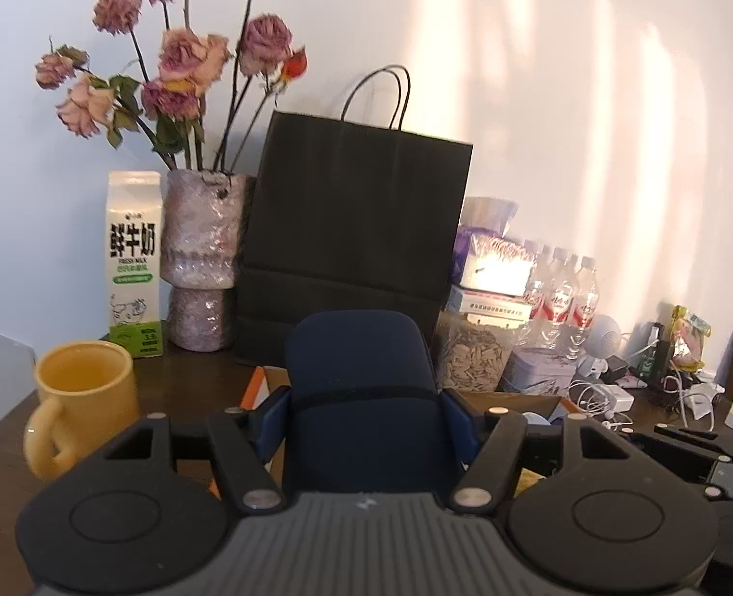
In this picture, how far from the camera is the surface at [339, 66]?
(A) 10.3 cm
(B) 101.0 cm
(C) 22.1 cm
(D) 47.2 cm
D
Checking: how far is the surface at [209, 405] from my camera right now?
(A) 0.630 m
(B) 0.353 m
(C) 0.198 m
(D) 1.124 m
B
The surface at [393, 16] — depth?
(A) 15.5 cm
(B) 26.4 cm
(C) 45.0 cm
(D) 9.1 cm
C
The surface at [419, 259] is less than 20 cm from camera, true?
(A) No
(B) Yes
A
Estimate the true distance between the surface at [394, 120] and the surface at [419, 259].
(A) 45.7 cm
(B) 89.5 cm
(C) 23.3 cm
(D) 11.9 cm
C
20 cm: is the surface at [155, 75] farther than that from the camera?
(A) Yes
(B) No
A
